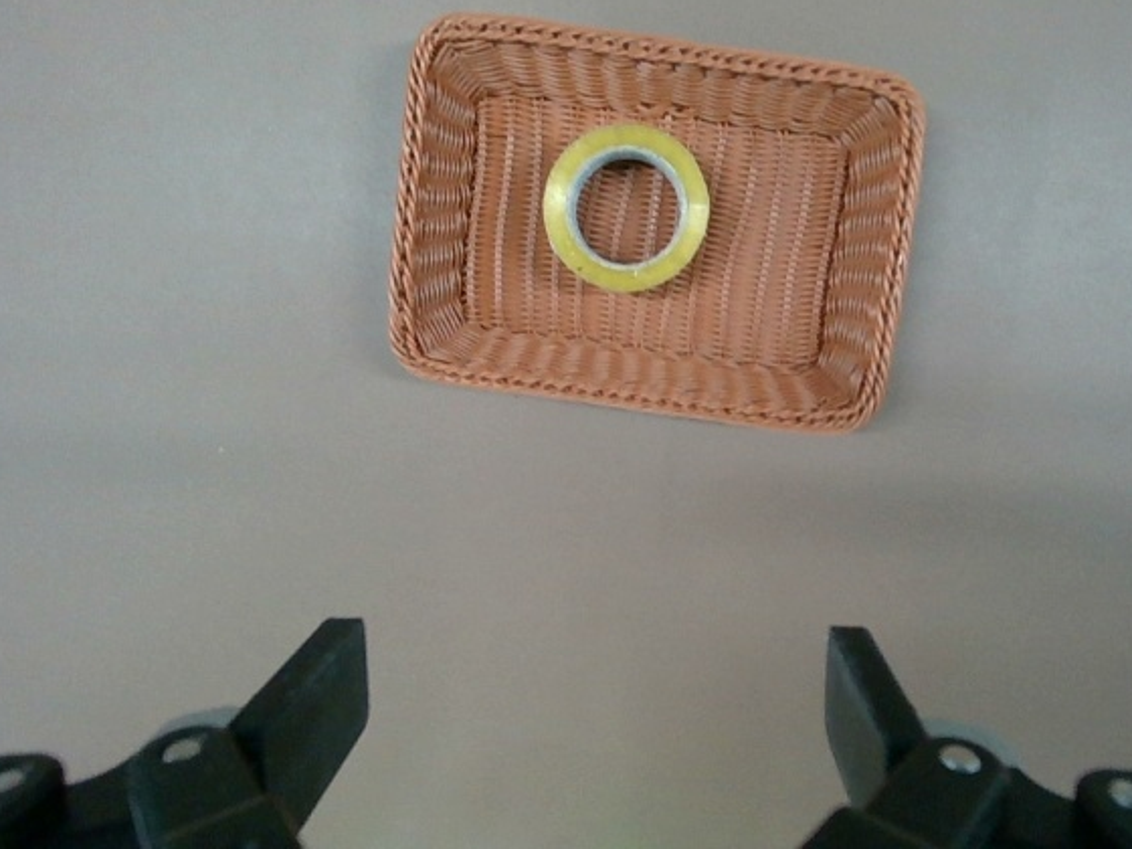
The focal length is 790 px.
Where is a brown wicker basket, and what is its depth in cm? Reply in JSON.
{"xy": [773, 328], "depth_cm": 59.1}
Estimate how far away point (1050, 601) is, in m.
0.621
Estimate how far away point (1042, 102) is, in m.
0.575
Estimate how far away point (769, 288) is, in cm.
58.7
